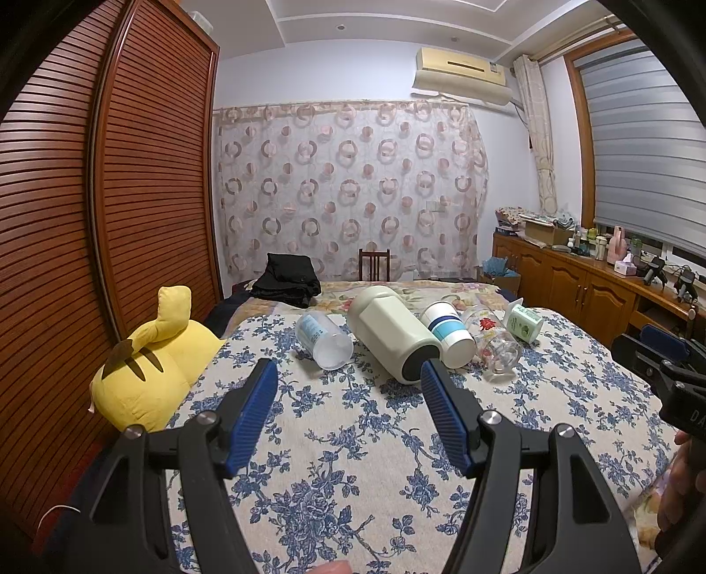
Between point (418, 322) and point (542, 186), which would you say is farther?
point (542, 186)

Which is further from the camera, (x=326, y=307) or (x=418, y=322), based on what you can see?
(x=326, y=307)

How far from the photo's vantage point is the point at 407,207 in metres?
2.051

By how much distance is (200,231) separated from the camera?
107.7cm

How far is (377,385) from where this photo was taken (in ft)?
1.036

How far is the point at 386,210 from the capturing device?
81.16 inches

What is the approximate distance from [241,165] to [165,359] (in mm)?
1875

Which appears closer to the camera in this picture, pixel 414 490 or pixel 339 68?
pixel 414 490

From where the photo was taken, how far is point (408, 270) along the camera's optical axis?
2218mm

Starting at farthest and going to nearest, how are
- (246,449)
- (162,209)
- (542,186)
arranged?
(542,186)
(162,209)
(246,449)

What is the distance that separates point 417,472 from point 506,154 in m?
2.543

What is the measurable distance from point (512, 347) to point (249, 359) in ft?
1.192

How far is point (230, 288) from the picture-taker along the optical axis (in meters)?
2.223

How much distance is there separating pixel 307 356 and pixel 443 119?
222.3 centimetres

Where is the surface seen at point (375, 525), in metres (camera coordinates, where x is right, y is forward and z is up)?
(0.018, 0.146, -0.173)

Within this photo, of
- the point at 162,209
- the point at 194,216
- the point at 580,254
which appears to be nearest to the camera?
the point at 162,209

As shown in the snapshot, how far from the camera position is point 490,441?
6.4 centimetres

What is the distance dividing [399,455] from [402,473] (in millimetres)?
22

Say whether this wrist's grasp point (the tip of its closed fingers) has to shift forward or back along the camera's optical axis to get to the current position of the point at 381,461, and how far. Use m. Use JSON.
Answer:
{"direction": "forward", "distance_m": 0.079}

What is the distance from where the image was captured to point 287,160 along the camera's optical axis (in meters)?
1.907

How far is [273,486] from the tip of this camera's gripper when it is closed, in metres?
0.151

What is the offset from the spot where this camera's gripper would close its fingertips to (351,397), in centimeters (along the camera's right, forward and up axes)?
(0.1, 16.6, -8.5)

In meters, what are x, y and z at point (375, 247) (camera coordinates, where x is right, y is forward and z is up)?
(0.193, 2.153, 0.373)

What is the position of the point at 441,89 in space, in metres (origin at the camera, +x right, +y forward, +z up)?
(0.734, 1.655, 1.659)

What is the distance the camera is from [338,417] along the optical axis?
265mm

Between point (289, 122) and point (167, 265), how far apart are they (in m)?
1.592

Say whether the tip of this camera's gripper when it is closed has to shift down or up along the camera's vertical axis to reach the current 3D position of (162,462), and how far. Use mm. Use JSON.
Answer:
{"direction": "down", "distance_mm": 18}
